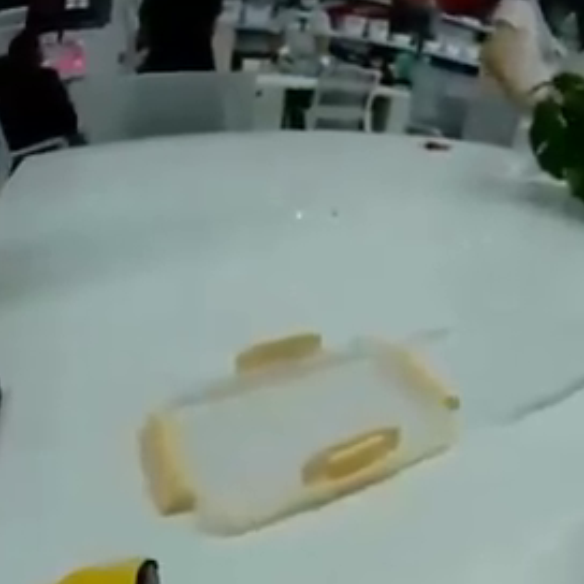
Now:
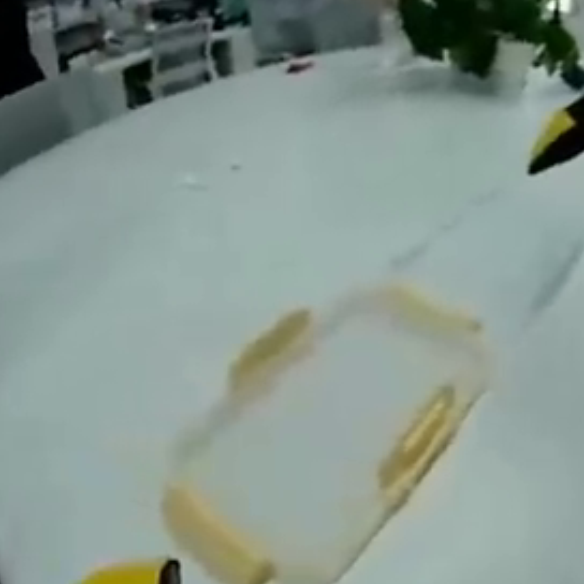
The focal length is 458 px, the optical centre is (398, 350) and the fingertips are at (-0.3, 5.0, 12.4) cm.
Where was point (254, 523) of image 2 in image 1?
[200, 469]
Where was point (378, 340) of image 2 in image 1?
[366, 381]
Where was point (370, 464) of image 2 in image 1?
[299, 460]
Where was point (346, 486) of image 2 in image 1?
[283, 474]
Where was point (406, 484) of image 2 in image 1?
[329, 491]
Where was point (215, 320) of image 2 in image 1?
[251, 322]
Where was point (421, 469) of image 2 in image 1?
[348, 486]
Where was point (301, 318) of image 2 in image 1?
[312, 342]
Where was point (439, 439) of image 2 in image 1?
[374, 469]
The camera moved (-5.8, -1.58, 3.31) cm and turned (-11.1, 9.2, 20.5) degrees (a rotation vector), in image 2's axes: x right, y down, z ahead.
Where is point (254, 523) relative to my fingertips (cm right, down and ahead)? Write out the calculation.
In image 1: (200, 469)
Lens distortion: large, but it mostly cancels out here
Without the rotation = (200, 469) rotated by (11.1, -9.2, -20.5) degrees = (161, 461)
Shift in x = 161 - 254 = -93 px
Pixels from centre = 161 - 398 = -237 px
Depth = (focal length * move right - pixels from centre * move ahead) / shift = (458 * (-5.8) - (-237) * 3.31) / (-93) = (-2656.4 - (-784.47)) / (-93) = -1871.93 / (-93) = 20.1 cm
Right of the camera: about -7.0 cm
Down from the camera: about 8.4 cm
From the fingertips = (right, down, depth) - fingertips = (-7.0, 8.4, 20.1) - (-0.3, 5.0, 12.4) = (-6.7, 3.4, 7.7) cm
Would closing now pinch that exact spot? no
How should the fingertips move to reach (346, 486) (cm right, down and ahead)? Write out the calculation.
In image 1: (283, 474)
Lens distortion: small
Without the rotation = (283, 474) rotated by (11.1, -9.2, -20.5) degrees = (245, 433)
Shift in x = 245 - 346 = -101 px
Pixels from centre = 245 - 398 = -153 px
Depth = (focal length * move right - pixels from centre * move ahead) / shift = (458 * (-5.8) - (-153) * 3.31) / (-101) = (-2656.4 - (-506.43)) / (-101) = -2149.97 / (-101) = 21.3 cm
Right of the camera: about -2.5 cm
Down from the camera: about 6.6 cm
From the fingertips = (right, down, depth) - fingertips = (-2.5, 6.6, 21.3) - (-0.3, 5.0, 12.4) = (-2.2, 1.6, 8.9) cm
Would closing now pinch that exact spot? no
